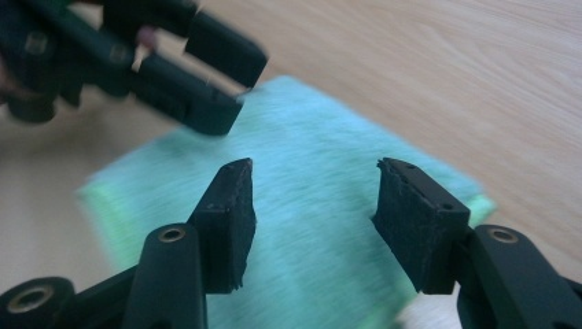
Query: Identify whichever of pixel x=352, y=300 and pixel x=391, y=66 lies farther from the camera.
Result: Pixel x=391, y=66.
Query: Pixel x=394, y=82 is how far from pixel x=80, y=61? No need to be exact.
Result: 16 centimetres.
Query: Report the point-to-point distance between pixel x=391, y=66 and pixel x=352, y=300. No need to be exact.
Result: 16 centimetres.
Query: Need to know the nearer one: pixel x=394, y=82 or pixel x=80, y=61.
Result: Pixel x=80, y=61.
